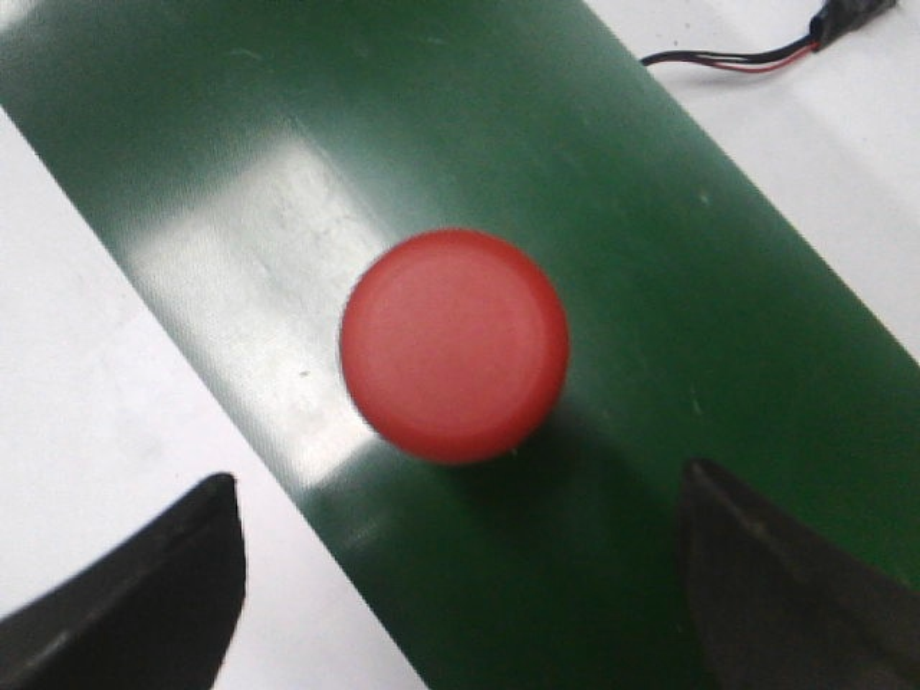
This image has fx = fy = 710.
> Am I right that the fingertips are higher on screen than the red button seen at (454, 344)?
No.
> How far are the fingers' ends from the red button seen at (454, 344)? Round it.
The gap is 3 cm.
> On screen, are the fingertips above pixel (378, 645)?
Yes.
